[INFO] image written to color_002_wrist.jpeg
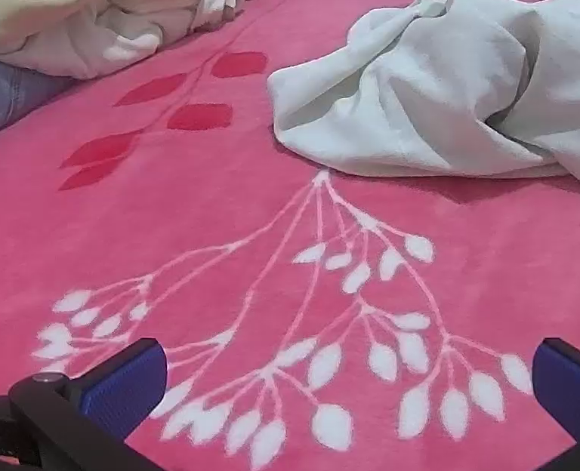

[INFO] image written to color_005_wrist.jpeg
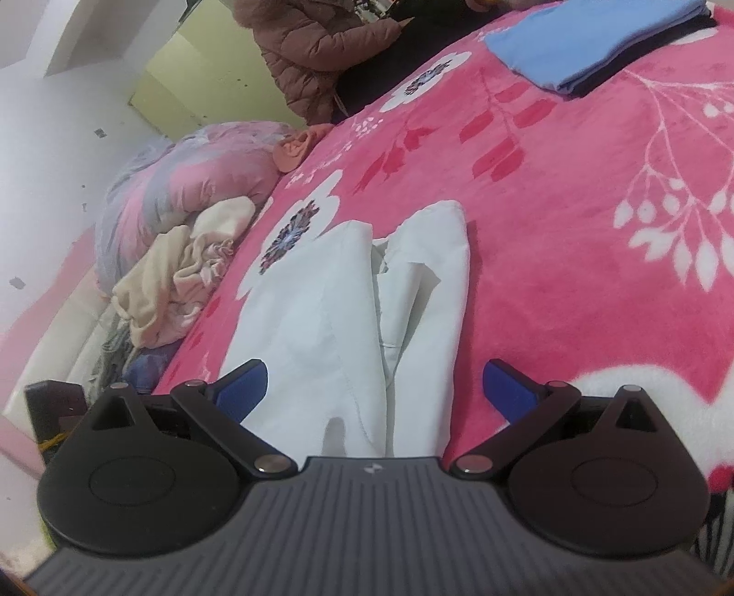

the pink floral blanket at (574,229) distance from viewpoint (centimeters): 15.7
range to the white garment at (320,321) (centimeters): 21.4
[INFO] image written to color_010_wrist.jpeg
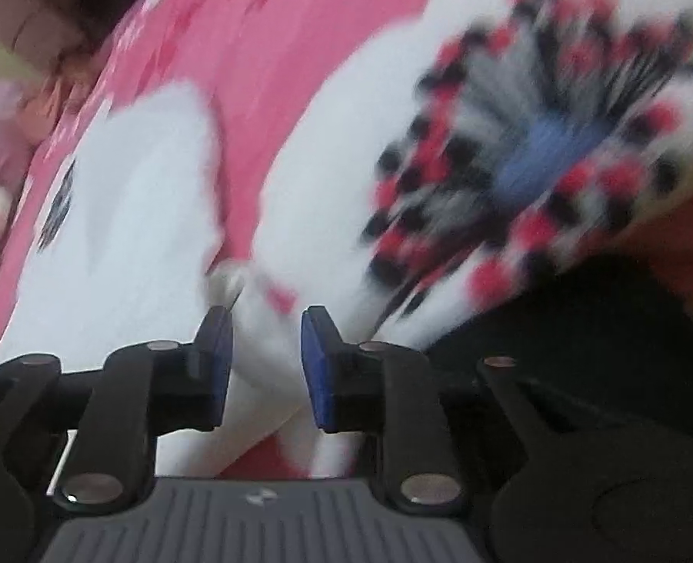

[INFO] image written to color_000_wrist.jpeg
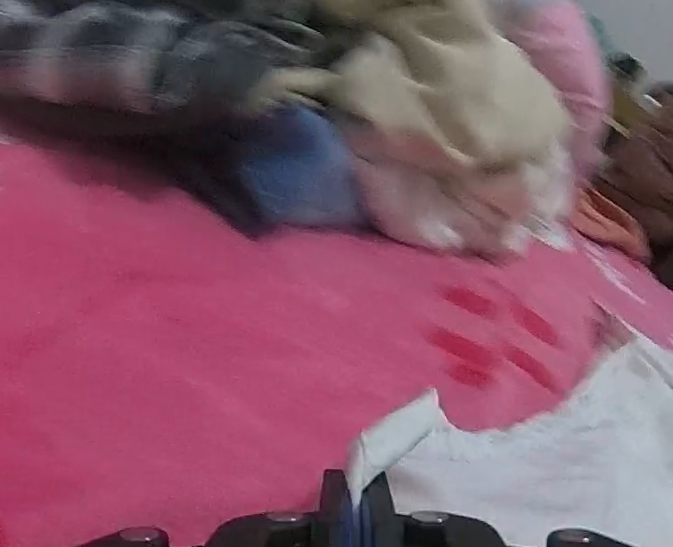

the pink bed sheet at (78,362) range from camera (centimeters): 21.2
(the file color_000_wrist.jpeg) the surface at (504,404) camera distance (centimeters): 36.9
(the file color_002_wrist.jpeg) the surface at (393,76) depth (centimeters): 30.9
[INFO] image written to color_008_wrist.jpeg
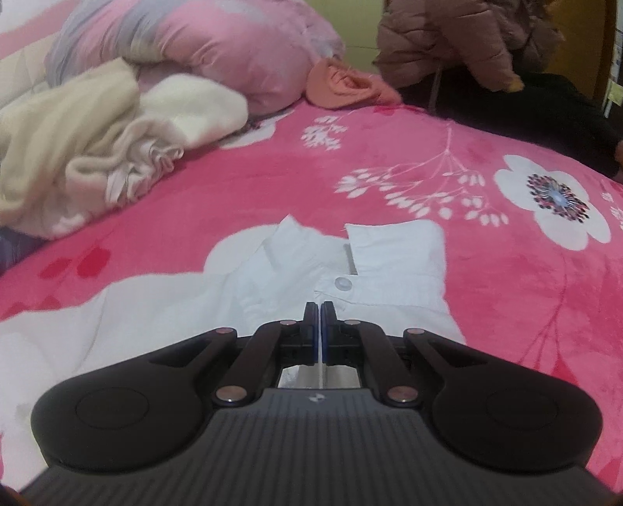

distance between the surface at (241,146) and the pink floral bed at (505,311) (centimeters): 41.4
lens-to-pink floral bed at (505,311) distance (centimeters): 20.8
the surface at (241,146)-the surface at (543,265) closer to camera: surface at (543,265)
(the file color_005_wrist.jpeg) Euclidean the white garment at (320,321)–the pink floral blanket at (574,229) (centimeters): 15.8
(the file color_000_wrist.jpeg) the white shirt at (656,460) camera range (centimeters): 38.7
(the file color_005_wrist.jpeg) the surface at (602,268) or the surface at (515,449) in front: surface at (515,449)
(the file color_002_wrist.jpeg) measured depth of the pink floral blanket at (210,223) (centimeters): 30.2
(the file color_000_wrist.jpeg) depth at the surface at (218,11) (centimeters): 37.8
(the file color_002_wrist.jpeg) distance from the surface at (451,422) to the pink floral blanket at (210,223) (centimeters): 16.6
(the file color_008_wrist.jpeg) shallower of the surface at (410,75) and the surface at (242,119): surface at (242,119)
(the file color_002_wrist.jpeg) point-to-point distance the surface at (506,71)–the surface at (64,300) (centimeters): 25.5
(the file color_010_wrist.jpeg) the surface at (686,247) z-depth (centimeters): 18.6
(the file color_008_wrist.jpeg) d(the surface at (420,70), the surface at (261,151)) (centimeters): 41.0
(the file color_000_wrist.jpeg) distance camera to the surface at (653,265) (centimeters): 105.2
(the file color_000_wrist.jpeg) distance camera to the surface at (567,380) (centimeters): 46.2
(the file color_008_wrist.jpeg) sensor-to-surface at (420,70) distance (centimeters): 53.0
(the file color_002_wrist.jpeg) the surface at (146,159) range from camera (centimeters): 35.7
